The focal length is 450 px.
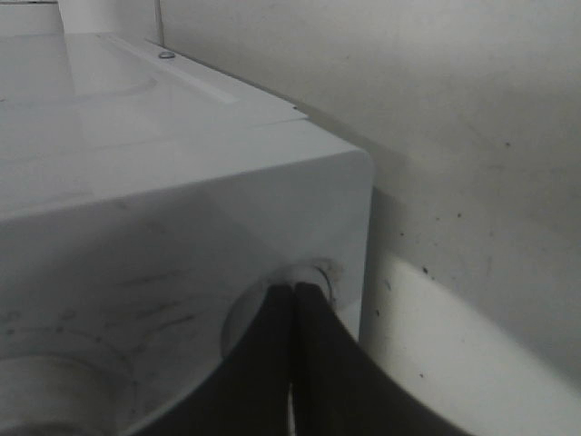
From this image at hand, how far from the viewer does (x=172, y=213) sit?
0.312 feet

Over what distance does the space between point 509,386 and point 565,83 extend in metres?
0.077

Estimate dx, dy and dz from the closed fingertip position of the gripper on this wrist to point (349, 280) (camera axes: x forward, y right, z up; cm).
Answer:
(1.1, 1.7, 0.8)

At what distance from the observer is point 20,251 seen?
0.082 m

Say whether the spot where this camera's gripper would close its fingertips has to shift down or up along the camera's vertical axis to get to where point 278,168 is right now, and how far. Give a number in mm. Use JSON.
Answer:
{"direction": "up", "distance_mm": 39}

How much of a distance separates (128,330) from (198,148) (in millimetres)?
45

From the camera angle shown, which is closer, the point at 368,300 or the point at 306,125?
the point at 306,125

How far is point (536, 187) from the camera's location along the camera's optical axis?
10.2 centimetres

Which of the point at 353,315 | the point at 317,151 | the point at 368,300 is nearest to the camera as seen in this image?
the point at 317,151

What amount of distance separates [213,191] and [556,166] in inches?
2.90

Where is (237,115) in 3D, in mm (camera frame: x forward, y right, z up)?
(141, -16, 26)

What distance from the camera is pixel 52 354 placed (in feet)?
0.298

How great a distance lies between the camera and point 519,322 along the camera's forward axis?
113mm

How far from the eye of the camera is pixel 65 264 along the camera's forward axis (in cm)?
8.7

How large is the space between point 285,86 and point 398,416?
0.485ft

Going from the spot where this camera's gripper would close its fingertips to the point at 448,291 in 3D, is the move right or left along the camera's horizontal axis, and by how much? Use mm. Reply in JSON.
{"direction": "right", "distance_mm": 46}

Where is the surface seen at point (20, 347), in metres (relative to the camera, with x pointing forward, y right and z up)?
(0.088, -0.052, -0.028)

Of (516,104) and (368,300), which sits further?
(368,300)

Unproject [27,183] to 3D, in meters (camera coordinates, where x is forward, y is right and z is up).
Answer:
(0.091, -0.052, 0.003)

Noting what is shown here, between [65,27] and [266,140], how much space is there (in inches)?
31.04

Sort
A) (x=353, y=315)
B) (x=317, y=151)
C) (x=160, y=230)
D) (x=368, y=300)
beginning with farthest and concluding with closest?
(x=368, y=300)
(x=353, y=315)
(x=317, y=151)
(x=160, y=230)

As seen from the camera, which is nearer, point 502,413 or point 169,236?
point 169,236

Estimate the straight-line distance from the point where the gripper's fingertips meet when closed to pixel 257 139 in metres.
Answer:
0.048

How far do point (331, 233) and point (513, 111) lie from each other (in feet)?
0.171

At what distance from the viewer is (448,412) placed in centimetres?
14.3

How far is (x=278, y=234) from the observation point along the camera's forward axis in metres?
0.112

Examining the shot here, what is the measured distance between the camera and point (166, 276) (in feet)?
0.325
